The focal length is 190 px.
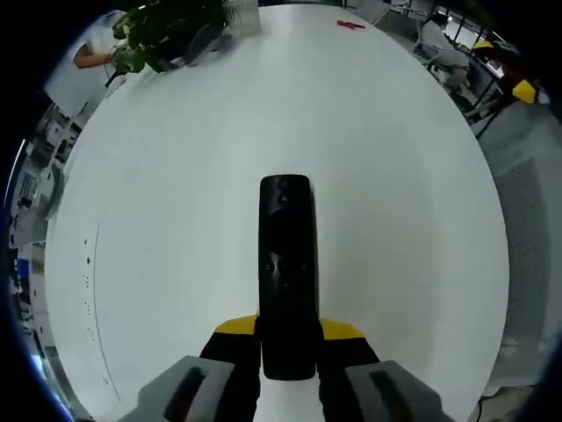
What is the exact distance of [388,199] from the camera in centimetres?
14.3

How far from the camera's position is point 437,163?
15.1 centimetres

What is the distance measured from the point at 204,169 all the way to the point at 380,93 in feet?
0.783

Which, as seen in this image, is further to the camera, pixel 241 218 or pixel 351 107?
pixel 351 107

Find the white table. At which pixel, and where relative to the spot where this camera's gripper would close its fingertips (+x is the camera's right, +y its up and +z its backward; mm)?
[158,193], offset (-135, 84, -31)

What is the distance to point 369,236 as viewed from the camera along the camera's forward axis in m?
0.136

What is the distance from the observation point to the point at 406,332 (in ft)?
0.374

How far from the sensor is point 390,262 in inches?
5.12

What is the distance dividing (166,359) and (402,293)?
223mm

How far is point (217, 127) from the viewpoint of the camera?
0.172 m

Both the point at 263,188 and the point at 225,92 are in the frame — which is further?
the point at 225,92

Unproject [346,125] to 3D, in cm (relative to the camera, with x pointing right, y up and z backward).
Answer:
(5.7, 10.3, -16.5)

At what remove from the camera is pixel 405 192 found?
0.144 meters

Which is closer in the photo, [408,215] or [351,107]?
[408,215]

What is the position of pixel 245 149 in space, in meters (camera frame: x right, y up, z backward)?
(-0.043, 0.071, -0.161)

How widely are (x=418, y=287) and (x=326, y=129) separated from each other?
0.168 meters

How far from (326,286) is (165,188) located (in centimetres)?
17.7

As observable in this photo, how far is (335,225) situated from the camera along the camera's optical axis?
5.48 inches

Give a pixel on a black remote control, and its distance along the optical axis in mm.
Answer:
(285, 265), 115 mm

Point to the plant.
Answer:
(162,31)
